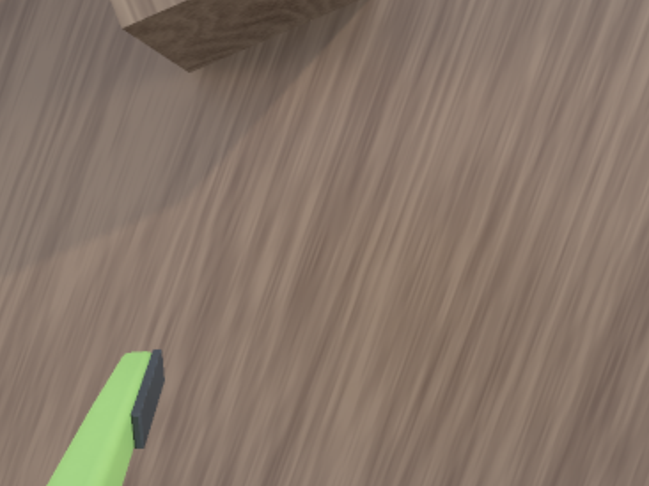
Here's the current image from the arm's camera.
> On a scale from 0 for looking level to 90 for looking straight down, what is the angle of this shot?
85°
